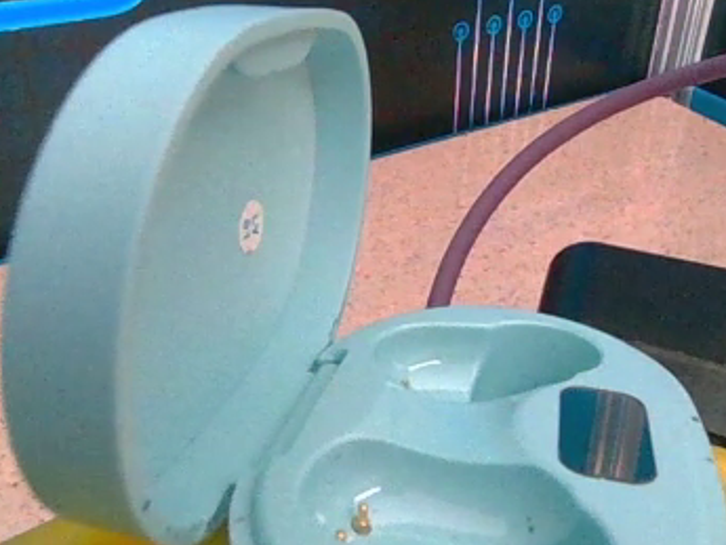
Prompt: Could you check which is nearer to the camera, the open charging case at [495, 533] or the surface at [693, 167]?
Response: open charging case at [495, 533]

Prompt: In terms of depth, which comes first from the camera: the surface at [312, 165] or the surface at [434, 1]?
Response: surface at [312, 165]

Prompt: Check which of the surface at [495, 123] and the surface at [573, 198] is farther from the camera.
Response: surface at [495, 123]

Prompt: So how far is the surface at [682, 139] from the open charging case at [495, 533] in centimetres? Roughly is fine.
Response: 72

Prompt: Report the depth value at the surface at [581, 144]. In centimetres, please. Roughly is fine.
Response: 70

